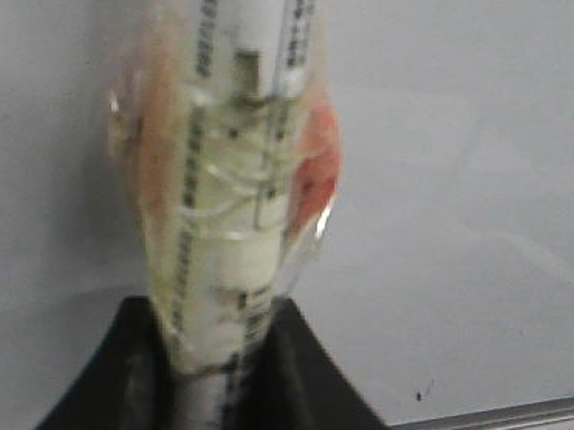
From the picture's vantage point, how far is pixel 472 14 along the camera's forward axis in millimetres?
134

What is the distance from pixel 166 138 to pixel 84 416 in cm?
3.4

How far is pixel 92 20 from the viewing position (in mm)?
105

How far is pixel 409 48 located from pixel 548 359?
110 millimetres

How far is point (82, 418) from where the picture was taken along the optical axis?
0.08 m

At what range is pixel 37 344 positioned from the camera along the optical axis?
0.14 m

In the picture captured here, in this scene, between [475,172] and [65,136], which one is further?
[475,172]

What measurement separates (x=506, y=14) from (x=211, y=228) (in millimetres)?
74

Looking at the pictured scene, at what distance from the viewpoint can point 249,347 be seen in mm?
103

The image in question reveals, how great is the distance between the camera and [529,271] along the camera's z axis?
0.18 meters

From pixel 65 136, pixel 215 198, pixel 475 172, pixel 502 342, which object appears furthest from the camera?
pixel 502 342

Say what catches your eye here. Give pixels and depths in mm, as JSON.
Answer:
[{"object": "white marker", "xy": [232, 92], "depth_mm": 87}]

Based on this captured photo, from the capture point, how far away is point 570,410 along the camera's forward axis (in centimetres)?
22.7

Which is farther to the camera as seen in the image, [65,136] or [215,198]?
[65,136]

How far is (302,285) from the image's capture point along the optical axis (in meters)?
0.16

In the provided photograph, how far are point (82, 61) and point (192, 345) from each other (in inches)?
1.73

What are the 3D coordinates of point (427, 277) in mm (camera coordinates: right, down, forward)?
(31, 13, 175)

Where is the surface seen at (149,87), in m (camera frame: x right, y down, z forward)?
(-0.019, -0.017, 0.101)
